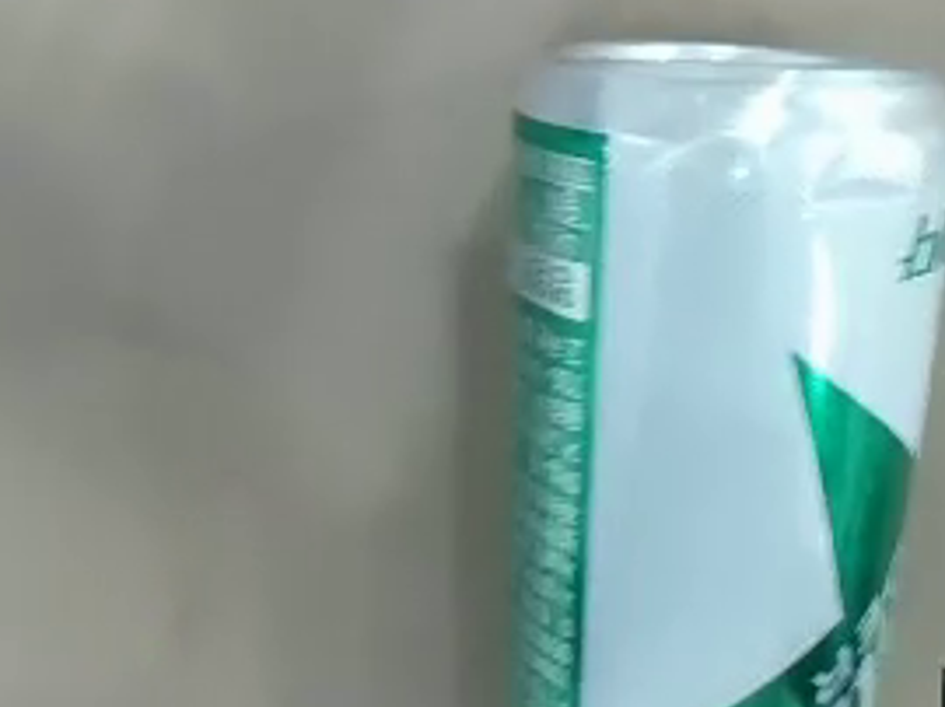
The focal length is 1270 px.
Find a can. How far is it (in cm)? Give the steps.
Pixel: (726, 561)
Edge pixels: (512, 533), (896, 548)
Size in pixels = sqrt((896 - 512)**2 + (548 - 533)**2) = 384 px
Real size ~ 4.8 cm
Distance from the camera = focal length * real size / size in pixels = 1270 * 4.8 / 384 = 15.9 cm
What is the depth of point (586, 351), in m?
0.145
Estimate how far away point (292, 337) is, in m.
0.191
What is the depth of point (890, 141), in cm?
13.8
